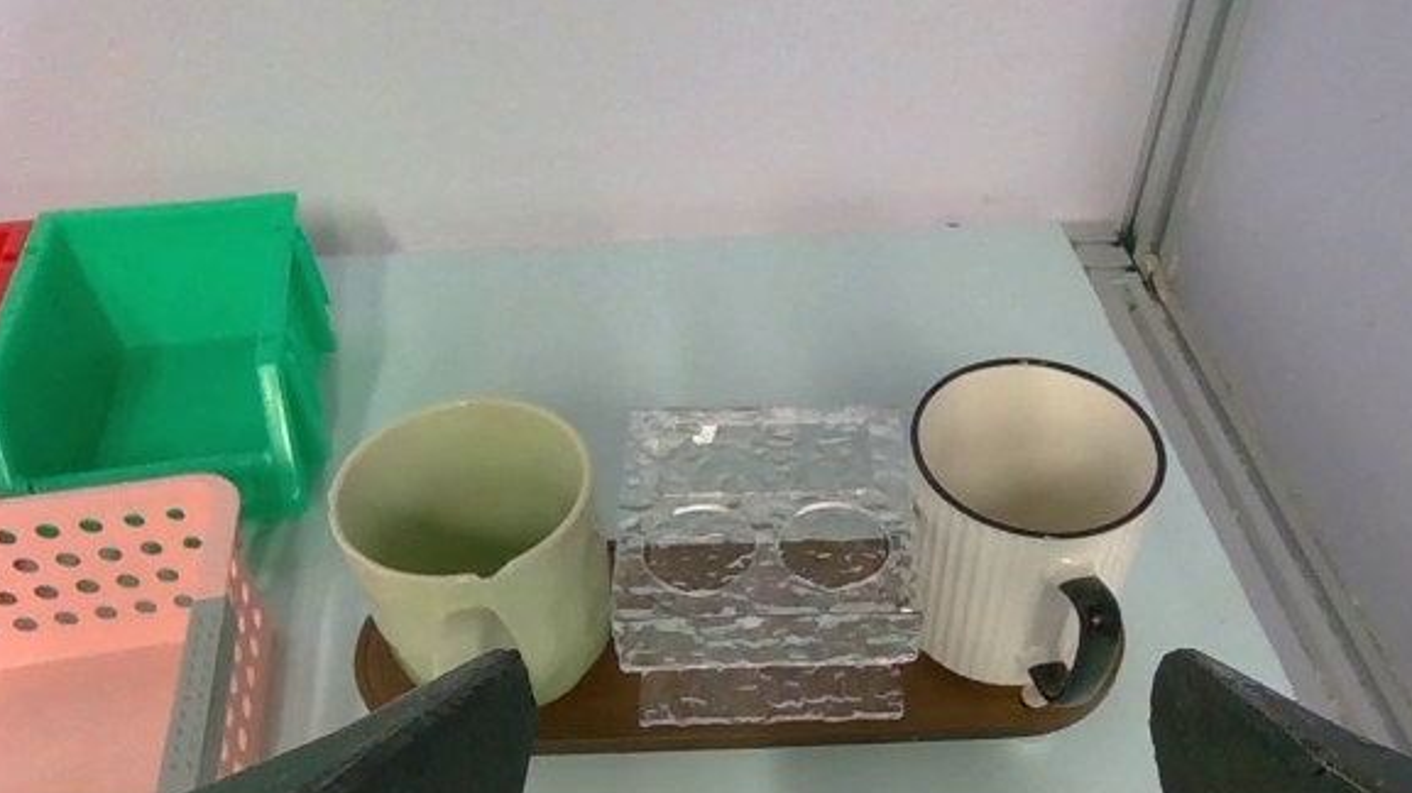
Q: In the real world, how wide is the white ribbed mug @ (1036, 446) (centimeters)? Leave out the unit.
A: 7.1
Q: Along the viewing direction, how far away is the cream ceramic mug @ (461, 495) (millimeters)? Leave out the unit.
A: 399
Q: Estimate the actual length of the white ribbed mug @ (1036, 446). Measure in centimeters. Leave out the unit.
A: 12.1
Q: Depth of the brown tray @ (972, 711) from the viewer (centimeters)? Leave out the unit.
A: 40.5
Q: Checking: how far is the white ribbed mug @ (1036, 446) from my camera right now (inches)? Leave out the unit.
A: 16.1
